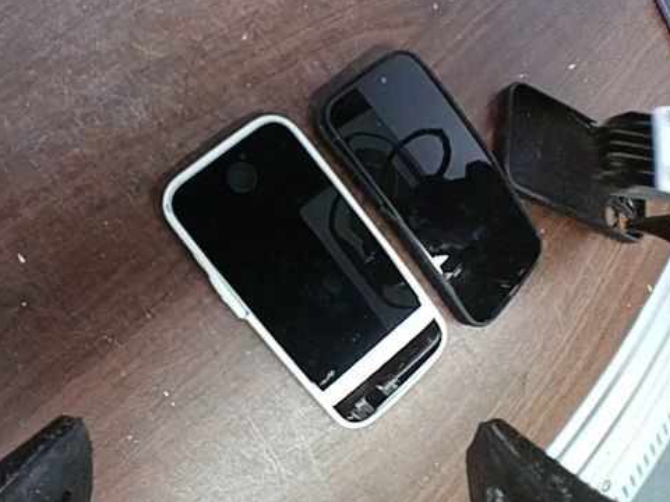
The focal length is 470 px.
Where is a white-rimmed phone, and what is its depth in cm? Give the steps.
Position in the image: (289, 251)
Edge pixels: (246, 320), (370, 223)
Size in the image = sqrt((370 - 246)^2 + (320 - 223)^2) = 157 px
Actual size: about 7.6 cm
Depth = focal length * actual size / size in the image = 470 * 7.6 / 157 = 22.8 cm
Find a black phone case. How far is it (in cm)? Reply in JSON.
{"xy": [547, 159], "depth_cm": 27.1}
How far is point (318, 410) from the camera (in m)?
0.219
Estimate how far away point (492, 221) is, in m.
0.246
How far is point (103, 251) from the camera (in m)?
0.210
